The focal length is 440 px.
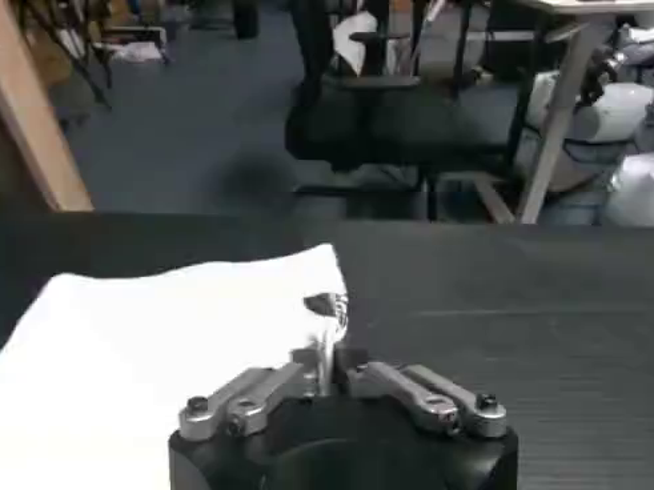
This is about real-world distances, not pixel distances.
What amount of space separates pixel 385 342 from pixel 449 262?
0.082 m

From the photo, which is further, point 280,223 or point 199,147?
point 199,147

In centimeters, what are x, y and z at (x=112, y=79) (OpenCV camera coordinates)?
(-178.5, -137.7, 351.9)

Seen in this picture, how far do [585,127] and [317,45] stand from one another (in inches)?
73.98

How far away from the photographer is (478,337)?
9.23 inches

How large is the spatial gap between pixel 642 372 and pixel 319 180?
197.6cm

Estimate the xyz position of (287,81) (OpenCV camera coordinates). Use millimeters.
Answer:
(-321, -1291, 3441)

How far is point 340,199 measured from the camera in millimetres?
1993

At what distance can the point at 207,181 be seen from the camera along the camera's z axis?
2148 millimetres

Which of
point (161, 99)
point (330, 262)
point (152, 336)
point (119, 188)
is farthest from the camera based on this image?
point (161, 99)

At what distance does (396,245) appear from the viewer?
30.0 centimetres

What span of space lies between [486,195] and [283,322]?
189.9cm

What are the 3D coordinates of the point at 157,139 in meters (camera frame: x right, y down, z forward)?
(-1.022, -0.637, 2.572)

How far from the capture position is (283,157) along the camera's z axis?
2.349m

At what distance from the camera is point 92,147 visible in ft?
8.100

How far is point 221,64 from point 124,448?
4149 mm

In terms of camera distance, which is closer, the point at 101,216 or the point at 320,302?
the point at 320,302

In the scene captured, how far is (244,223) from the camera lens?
1.058ft

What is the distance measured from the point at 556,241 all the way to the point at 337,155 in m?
1.046

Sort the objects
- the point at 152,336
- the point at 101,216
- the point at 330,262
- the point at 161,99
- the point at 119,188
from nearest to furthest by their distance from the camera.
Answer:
1. the point at 152,336
2. the point at 330,262
3. the point at 101,216
4. the point at 119,188
5. the point at 161,99

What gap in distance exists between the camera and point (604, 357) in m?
0.225

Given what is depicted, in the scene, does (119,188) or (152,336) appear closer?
(152,336)

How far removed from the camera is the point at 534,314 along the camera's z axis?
0.248 meters
